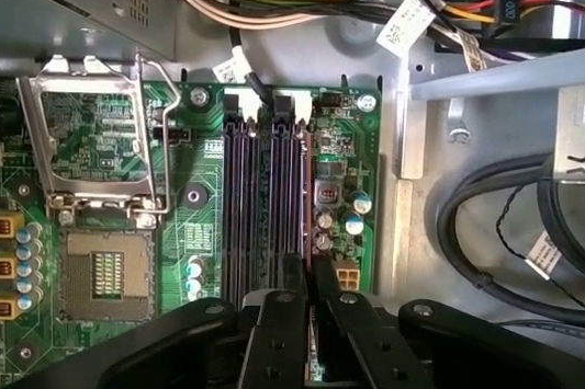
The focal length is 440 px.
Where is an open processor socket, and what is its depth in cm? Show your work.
Position in the image: (100, 272)
Edge pixels: (64, 276), (153, 276)
Apparent size = 153 - 64 = 89 px
True size ~ 3.9 cm
Distance from the camera = focal length * true size / apparent size = 440 * 3.9 / 89 = 19.3 cm
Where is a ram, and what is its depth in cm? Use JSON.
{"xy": [307, 210], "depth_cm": 18.1}
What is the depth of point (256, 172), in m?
0.184
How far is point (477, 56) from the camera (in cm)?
15.6
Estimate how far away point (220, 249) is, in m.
0.193
